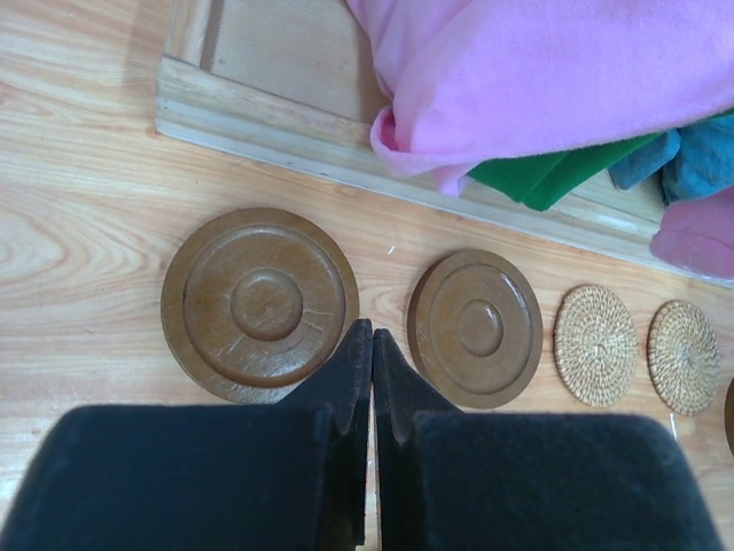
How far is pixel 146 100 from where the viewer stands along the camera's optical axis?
0.243 metres

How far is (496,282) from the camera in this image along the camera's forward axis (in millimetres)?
322

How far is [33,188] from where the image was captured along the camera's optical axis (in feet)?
0.706

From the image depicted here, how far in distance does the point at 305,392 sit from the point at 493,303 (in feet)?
0.825

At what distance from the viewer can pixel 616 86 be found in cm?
12.1

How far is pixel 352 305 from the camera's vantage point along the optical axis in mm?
270

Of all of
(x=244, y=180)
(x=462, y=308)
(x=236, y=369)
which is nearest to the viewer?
(x=236, y=369)

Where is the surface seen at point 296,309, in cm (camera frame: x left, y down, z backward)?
(4.5, 1.7, -25.9)

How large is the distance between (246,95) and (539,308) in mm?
246

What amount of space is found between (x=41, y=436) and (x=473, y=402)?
238 millimetres

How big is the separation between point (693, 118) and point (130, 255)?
241mm

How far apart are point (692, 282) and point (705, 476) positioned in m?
0.184

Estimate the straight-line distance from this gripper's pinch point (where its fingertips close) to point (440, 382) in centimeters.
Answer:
15.3

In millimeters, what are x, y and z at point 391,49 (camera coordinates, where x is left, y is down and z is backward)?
(-9, -115, -224)

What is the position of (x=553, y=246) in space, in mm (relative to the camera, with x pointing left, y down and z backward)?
(-147, -27, -366)

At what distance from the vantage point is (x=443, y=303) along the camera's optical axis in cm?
30.1

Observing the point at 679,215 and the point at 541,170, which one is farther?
the point at 541,170

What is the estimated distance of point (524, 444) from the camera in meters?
0.033

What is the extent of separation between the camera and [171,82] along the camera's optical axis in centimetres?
19.9

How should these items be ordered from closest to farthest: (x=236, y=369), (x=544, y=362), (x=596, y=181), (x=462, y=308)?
(x=236, y=369) → (x=462, y=308) → (x=544, y=362) → (x=596, y=181)

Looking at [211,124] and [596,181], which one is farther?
[596,181]

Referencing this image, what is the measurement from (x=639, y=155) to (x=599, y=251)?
85mm

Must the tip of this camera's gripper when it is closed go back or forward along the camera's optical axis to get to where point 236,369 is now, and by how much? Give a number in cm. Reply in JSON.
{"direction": "forward", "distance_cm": 8.8}

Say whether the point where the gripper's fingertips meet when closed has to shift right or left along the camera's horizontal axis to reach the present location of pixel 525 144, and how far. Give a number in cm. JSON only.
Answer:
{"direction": "right", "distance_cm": 4.8}

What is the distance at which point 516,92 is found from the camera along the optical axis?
13.9cm

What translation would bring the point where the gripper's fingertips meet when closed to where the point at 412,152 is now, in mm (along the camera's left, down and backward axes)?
(-15, -67, -21)

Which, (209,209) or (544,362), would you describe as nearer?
(209,209)
